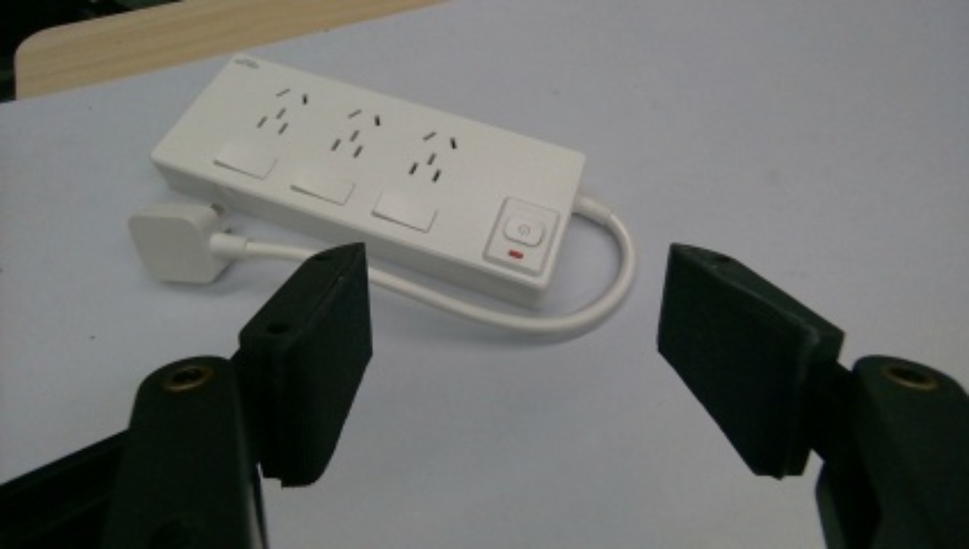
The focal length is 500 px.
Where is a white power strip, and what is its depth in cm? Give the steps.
Position in the image: (373, 177)
Edges: (185, 114), (563, 232)
Apparent size = sqrt((563 - 185)**2 + (232 - 114)**2) = 396 px
Actual size ~ 21.2 cm
Distance from the camera = focal length * actual size / apparent size = 500 * 21.2 / 396 = 26.8 cm
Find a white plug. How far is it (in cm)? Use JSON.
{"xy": [177, 243], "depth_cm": 22.7}
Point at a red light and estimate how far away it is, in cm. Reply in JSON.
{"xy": [517, 255], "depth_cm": 23.2}
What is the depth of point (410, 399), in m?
0.226
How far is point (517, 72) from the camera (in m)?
0.325
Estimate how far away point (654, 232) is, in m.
0.271
